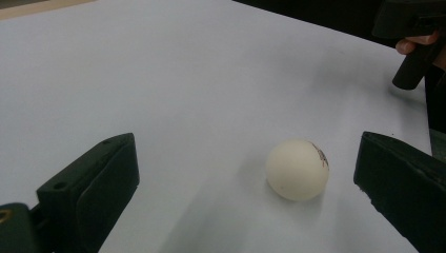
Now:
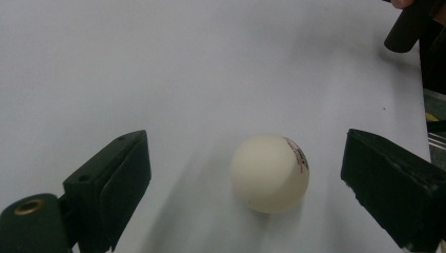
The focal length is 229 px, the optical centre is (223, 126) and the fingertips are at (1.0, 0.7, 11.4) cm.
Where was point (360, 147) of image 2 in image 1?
[376, 150]
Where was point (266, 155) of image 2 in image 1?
[295, 152]
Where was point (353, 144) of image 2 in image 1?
[368, 148]
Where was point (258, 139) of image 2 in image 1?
[288, 141]
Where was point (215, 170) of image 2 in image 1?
[249, 169]
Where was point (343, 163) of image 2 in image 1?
[356, 167]
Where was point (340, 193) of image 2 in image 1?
[353, 197]
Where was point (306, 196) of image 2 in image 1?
[325, 193]
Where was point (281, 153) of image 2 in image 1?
[307, 151]
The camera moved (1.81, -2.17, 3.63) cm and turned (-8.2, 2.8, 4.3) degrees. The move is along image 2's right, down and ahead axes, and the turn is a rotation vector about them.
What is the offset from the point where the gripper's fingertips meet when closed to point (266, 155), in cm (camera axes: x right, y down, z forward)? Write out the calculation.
Same point in image 1: (295, 152)
Lens distortion: small
Without the rotation = (295, 152) rotated by (8.2, -2.8, -4.3) degrees = (283, 114)
Disparity in y = 114 - 155 = -41 px
Pixels from centre = 114 - 126 = -12 px
Depth = (focal length * move down - pixels from centre * move ahead) / disparity = (229 * (-2.17) - (-12) * 3.63) / (-41) = (-496.93 - (-43.56)) / (-41) = -453.37 / (-41) = 11.1 cm
Right of the camera = (x - centre x) * depth / focal length = (266 - 223) * 11.1 / 229 = 2.1 cm
Down from the camera = (y - centre y) * depth / focal length = (155 - 126) * 11.1 / 229 = 1.4 cm
From the fingertips = (right, down, depth) - fingertips = (2.1, 1.4, 11.1) - (1.0, 0.7, 11.4) = (1.1, 0.7, -0.3) cm
If I closed now, would that point be between the fingertips? yes
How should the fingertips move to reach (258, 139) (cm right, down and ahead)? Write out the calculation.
Same point in image 1: (288, 141)
Lens distortion: small
Without the rotation = (288, 141) rotated by (8.2, -2.8, -4.3) degrees = (276, 104)
Disparity in y = 104 - 139 = -35 px
Pixels from centre = 104 - 126 = -22 px
Depth = (focal length * move down - pixels from centre * move ahead) / disparity = (229 * (-2.17) - (-22) * 3.63) / (-35) = (-496.93 - (-79.86)) / (-35) = -417.07 / (-35) = 11.9 cm
Right of the camera = (x - centre x) * depth / focal length = (258 - 223) * 11.9 / 229 = 1.8 cm
Down from the camera = (y - centre y) * depth / focal length = (139 - 126) * 11.9 / 229 = 0.7 cm
From the fingertips = (right, down, depth) - fingertips = (1.8, 0.7, 11.9) - (1.0, 0.7, 11.4) = (0.8, 0.0, 0.5) cm
If I closed now, would that point be between the fingertips? maybe
